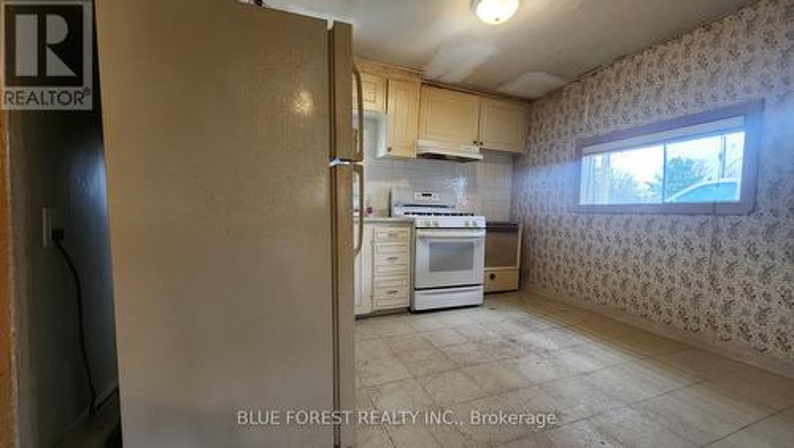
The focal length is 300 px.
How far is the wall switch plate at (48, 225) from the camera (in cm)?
104.6
